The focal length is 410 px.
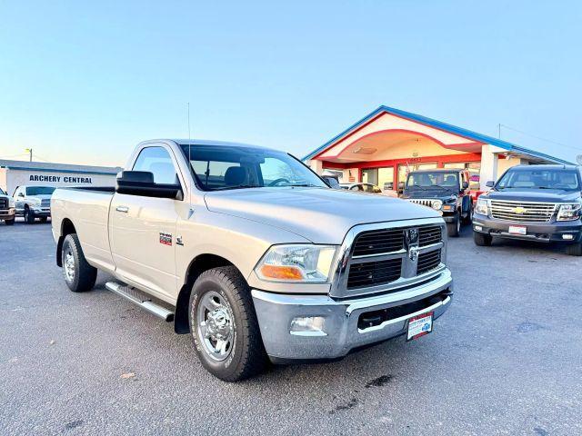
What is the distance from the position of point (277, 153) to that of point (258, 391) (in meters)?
2.73

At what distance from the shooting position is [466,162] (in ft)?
69.3

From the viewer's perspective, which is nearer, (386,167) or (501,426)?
(501,426)

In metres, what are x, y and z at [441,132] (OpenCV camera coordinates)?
(6.63, -3.78, 17.84)

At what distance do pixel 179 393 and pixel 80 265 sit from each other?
3155 millimetres

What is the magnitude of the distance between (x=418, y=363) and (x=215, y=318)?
5.77 ft

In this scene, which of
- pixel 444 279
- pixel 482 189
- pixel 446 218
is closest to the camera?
pixel 444 279

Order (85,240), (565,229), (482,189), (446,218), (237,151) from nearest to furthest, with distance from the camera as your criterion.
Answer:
1. (237,151)
2. (85,240)
3. (565,229)
4. (446,218)
5. (482,189)

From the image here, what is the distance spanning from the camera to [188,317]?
3.39 m

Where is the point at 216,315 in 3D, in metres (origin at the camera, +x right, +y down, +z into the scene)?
(-0.56, 0.73, 3.04)

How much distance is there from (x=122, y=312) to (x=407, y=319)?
3.32m

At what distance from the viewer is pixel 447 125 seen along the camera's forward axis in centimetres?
1742

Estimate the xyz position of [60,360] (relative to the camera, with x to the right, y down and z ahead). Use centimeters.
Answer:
(-194, 120, 341)

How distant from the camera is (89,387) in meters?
2.96

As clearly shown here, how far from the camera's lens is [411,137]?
72.6 ft

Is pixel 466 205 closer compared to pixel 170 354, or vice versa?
pixel 170 354

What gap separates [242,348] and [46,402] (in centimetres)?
137

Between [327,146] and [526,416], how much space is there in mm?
21169

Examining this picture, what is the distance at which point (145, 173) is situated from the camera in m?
3.35

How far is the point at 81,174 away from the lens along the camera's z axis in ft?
119

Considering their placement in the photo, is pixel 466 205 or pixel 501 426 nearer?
pixel 501 426

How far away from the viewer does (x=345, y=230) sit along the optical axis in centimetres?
259

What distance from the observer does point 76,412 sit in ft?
8.65
